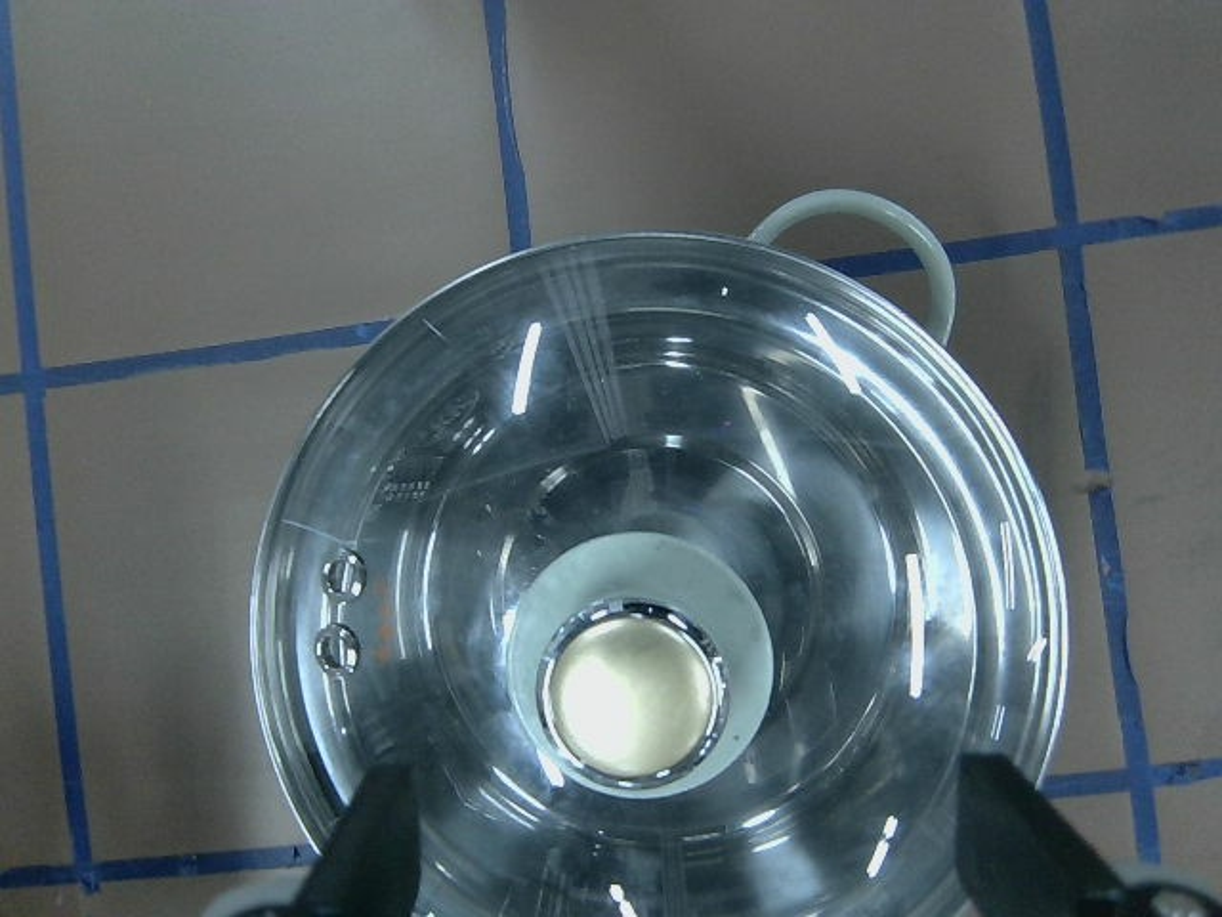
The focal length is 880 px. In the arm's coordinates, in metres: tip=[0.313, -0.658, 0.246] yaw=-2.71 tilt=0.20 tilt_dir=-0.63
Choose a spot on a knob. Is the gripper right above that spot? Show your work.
Knob: at (634, 700)
Where the gripper would land: (687, 732)
Gap right in the picture ≈ -0.011 m
Gap up in the picture ≈ 0.007 m
Picture right, in the arm's axes = (cos(yaw), sin(yaw)) = (cos(-2.71), sin(-2.71)) = (-0.908, -0.418)
Picture up, in the arm's axes = (-sin(yaw), cos(yaw)) = (0.418, -0.908)
Move = gap right × picture right + gap up × picture up = -0.011 × (-0.908, -0.418) + 0.007 × (0.418, -0.908) = (0.013, -0.002) m
Goal = tip + move = (0.313, -0.658) + (0.013, -0.002) = (0.326, -0.660) m
Distance to move = √(0.013² + (-0.002)²) = 0.013 m
Lined up (within 0.02 m)? 0.013 < 0.02, so yes
